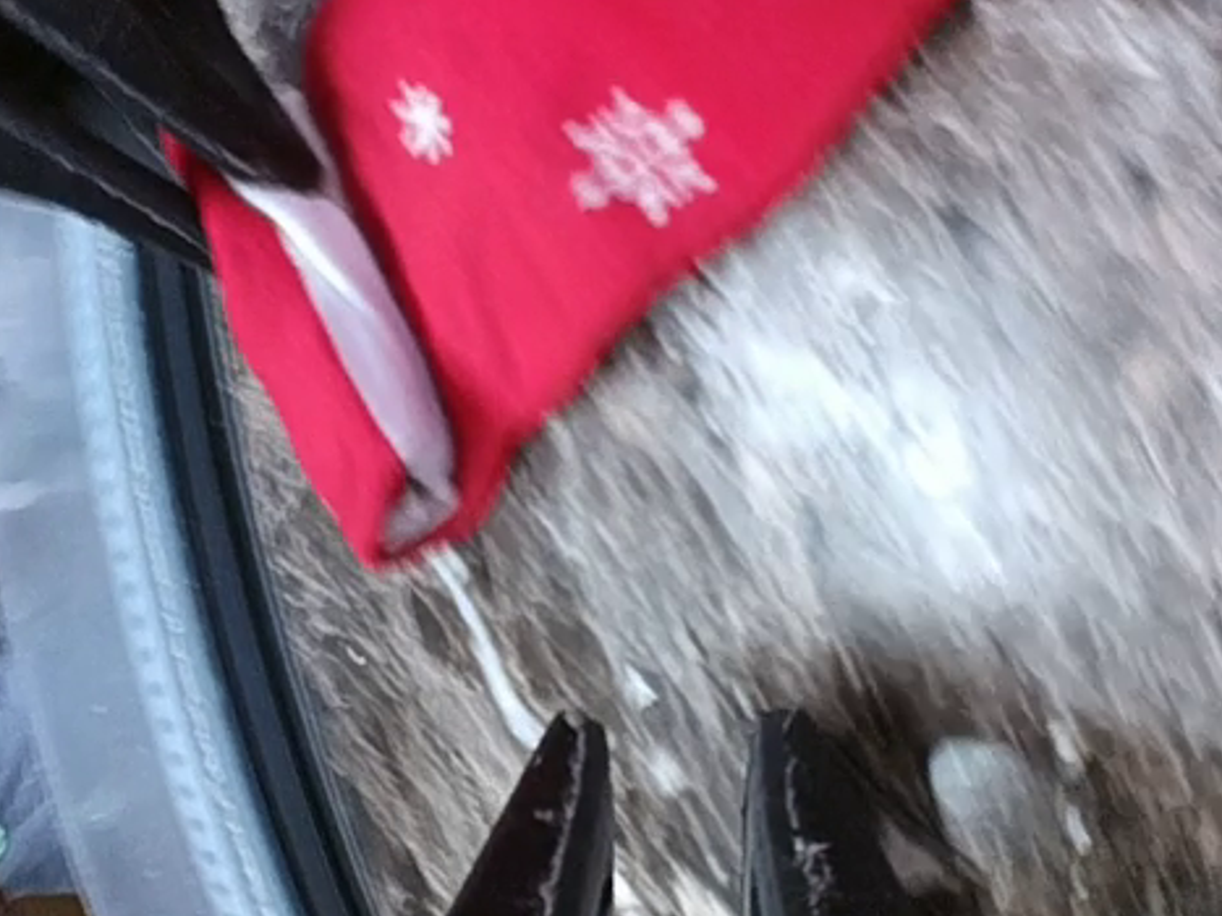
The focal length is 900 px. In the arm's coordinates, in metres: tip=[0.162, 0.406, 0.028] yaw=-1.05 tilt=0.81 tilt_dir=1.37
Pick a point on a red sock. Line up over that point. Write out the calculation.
Red sock: at (608, 24)
Where the gripper would land: (787, 700)
Offset right in the image ≈ -0.017 m
Offset up in the image ≈ 0.073 m
Image right, in the arm's axes = (cos(yaw), sin(yaw)) = (cos(-1.05), sin(-1.05)) = (0.498, -0.867)
Image up, in the arm's axes = (-sin(yaw), cos(yaw)) = (0.867, 0.498)
Move = offset right · image right + offset up · image up = -0.017 · (0.498, -0.867) + 0.073 · (0.867, 0.498) = (0.055, 0.051) m
New position = tip + move = (0.162, 0.406) + (0.055, 0.051) = (0.217, 0.457) m
Distance to move = √(0.055² + 0.051²) = 0.075 m
Already lined up (within 0.02 m)? 0.075 ≥ 0.02, so no
